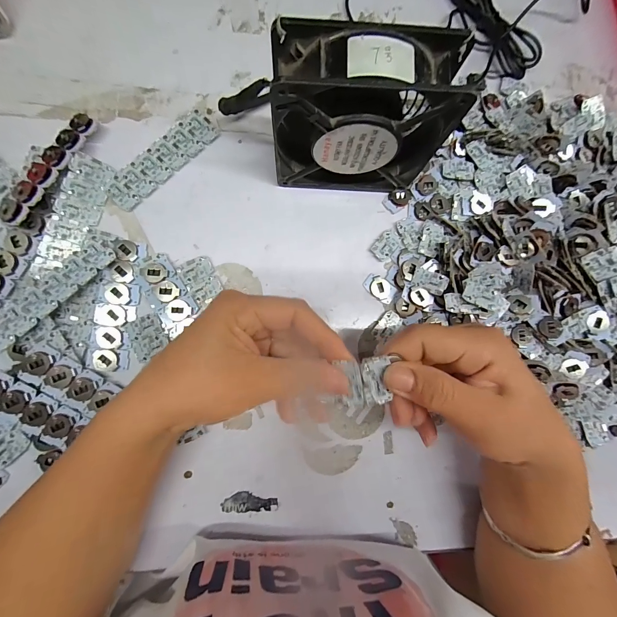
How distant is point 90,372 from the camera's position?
0.243 metres

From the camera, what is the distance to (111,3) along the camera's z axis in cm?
27.8

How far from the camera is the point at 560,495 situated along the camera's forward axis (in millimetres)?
198

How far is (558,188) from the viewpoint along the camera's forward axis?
29.6cm

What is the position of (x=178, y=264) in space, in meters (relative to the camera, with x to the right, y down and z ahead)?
(-0.112, -0.038, 0.266)

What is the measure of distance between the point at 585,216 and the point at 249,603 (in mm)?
393

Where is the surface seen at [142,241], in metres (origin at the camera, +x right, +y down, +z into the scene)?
(-0.143, -0.058, 0.267)

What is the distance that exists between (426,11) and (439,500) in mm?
479

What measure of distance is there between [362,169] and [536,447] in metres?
0.226

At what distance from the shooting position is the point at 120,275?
254 mm

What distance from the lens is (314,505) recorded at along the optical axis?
26.5 cm

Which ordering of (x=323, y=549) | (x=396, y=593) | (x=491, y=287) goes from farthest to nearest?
(x=491, y=287)
(x=323, y=549)
(x=396, y=593)

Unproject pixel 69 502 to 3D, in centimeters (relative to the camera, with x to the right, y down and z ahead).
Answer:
(-13.6, 11.0, 17.6)

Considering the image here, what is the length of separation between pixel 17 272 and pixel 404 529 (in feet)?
1.277

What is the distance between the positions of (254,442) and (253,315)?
138mm

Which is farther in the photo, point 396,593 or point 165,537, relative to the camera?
point 165,537

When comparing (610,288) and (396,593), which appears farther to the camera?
(610,288)

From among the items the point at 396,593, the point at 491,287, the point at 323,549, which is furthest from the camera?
the point at 491,287

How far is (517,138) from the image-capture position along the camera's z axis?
289mm

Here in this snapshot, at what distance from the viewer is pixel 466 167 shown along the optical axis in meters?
0.292

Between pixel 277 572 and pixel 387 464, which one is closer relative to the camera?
pixel 277 572

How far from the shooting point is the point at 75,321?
251 mm

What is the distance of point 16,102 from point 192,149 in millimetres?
150
